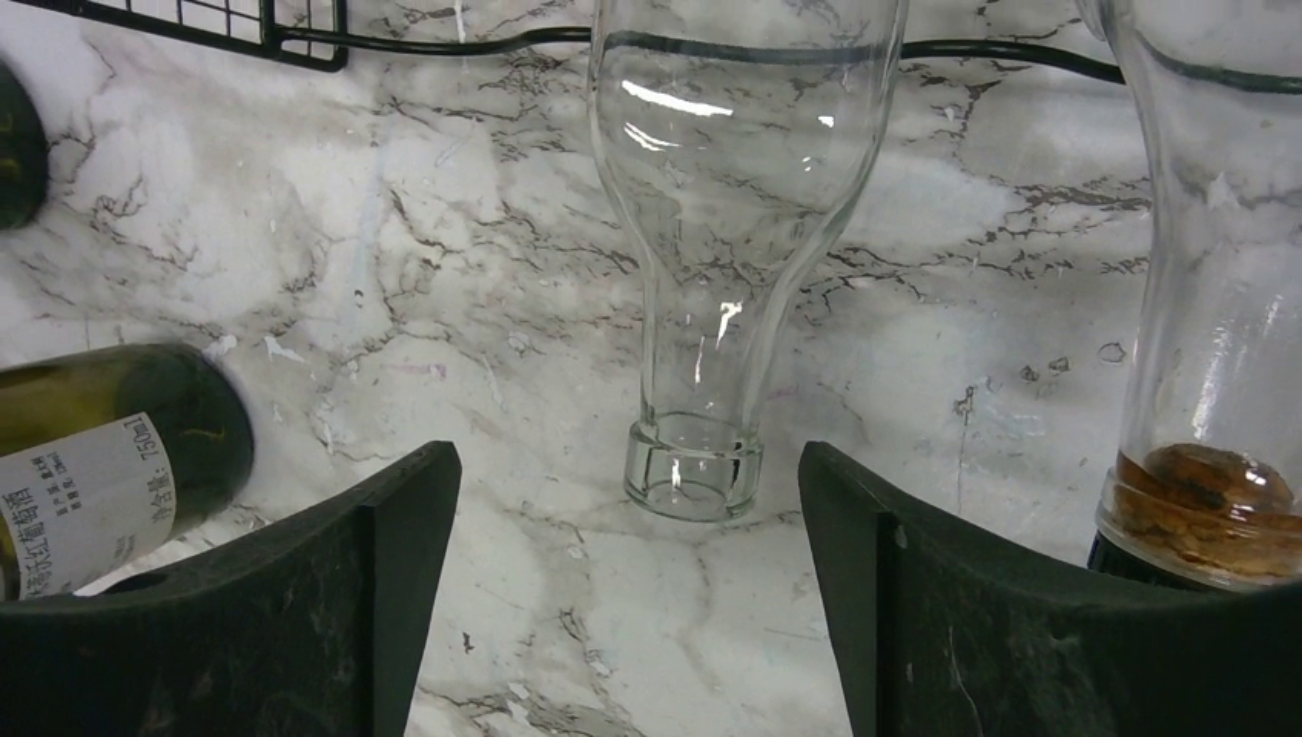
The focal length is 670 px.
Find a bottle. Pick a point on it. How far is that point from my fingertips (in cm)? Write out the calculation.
Where the fingertips would meet: pixel (631, 457), depth ~ 14.9 cm
Bottle: pixel (123, 418), depth ~ 21.0 cm
Forward = object depth - fingertip depth = 21.0 - 14.9 = 6.1 cm
Right of the fingertips ~ -16.5 cm
Down from the fingertips ~ -0.4 cm
Distance = sqrt(forward**2 + right**2 + down**2) = sqrt(6.1**2 + (-16.5)**2 + (-0.4)**2) = 17.6 cm
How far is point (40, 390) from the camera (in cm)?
20.1
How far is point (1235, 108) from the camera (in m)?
0.14
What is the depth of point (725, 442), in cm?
15.1
